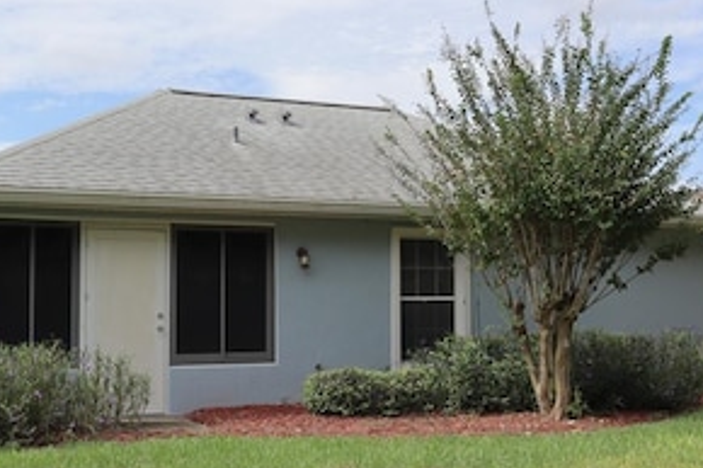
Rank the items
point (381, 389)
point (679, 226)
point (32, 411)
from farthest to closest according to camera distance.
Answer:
point (679, 226)
point (381, 389)
point (32, 411)

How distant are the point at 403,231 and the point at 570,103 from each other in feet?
12.1

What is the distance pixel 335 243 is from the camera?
579 inches

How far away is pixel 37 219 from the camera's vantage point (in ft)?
42.6

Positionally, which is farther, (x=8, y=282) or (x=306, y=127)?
(x=306, y=127)

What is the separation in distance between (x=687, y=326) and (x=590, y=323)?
180 cm

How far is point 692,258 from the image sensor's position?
17409 millimetres

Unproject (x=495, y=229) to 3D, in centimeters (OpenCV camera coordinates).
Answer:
(150, -6, 1226)

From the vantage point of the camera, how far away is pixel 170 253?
44.9 feet

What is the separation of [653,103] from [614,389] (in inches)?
151

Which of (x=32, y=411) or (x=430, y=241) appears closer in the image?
(x=32, y=411)

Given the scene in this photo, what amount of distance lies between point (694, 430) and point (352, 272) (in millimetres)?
4823

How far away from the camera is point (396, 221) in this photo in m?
15.0

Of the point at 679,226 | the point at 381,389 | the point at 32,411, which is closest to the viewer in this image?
the point at 32,411

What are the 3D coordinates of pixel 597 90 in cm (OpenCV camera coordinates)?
(252, -147, 1204)

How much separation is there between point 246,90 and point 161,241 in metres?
5.53

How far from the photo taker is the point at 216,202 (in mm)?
13388

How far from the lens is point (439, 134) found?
12709mm

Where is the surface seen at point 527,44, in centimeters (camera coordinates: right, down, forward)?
(186, -201, 1237)

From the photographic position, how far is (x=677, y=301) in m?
17.3

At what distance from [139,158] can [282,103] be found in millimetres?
4470

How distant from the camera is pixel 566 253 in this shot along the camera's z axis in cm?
1247
